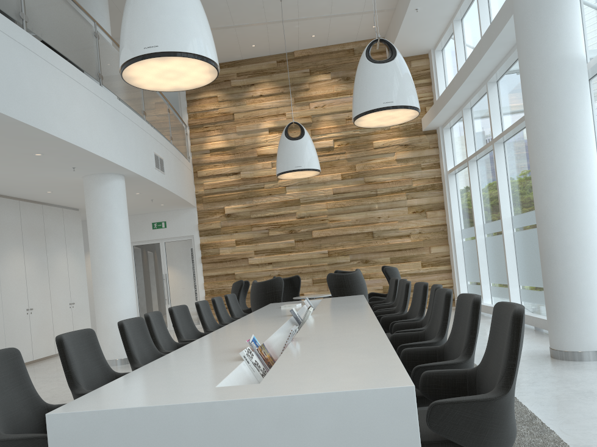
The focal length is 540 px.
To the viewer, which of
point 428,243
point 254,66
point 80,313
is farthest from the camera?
point 254,66

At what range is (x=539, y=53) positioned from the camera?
5857mm

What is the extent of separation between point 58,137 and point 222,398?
17.7 ft

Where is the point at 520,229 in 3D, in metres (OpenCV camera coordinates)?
(3.76, 0.10, 9.21)

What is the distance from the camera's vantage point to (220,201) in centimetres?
1382

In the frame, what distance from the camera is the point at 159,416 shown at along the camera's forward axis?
2.12m

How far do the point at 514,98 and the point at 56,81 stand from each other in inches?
271

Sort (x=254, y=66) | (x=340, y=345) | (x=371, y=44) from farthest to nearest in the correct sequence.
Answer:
(x=254, y=66)
(x=371, y=44)
(x=340, y=345)

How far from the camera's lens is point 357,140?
44.3 feet

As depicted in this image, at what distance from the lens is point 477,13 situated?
10519 mm

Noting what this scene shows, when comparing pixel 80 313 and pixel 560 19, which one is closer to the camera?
pixel 560 19

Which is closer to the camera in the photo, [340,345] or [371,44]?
[340,345]

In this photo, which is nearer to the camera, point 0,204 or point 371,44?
point 371,44

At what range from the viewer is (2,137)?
6330 millimetres

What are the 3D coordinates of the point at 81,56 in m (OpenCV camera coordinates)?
(-2.98, -2.29, 7.57)

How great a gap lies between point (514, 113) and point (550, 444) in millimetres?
6919

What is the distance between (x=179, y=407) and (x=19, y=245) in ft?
29.9

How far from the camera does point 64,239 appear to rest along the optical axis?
37.5 feet

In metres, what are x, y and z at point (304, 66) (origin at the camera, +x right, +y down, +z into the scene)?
(0.15, -3.92, 13.79)

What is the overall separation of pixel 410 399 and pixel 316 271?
11332mm

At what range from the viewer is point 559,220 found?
5692 mm

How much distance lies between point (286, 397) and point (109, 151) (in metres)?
6.73

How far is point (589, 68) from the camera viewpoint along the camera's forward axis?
20.1 ft
